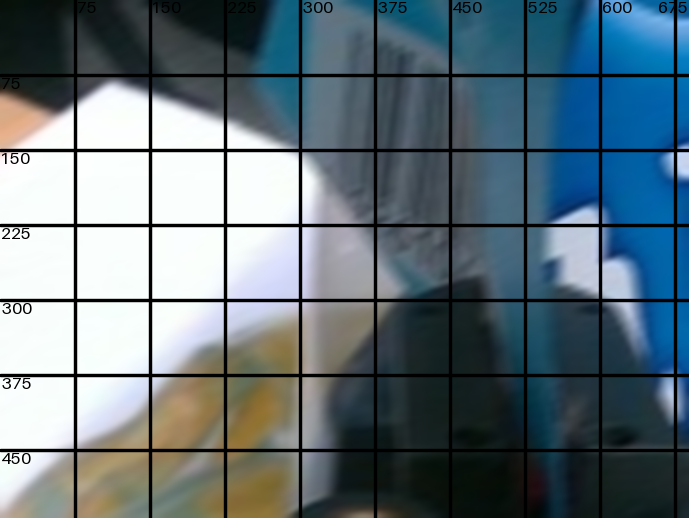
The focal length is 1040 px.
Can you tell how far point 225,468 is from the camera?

~10.0 inches

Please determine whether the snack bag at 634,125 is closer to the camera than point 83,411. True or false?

true

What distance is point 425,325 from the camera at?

~4.2 inches

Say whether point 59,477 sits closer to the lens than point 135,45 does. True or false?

true

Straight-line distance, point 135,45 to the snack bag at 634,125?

~55.8 inches

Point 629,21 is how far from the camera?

~4.7 inches

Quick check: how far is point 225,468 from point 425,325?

~6.2 inches

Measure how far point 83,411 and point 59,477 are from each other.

~3.0 inches

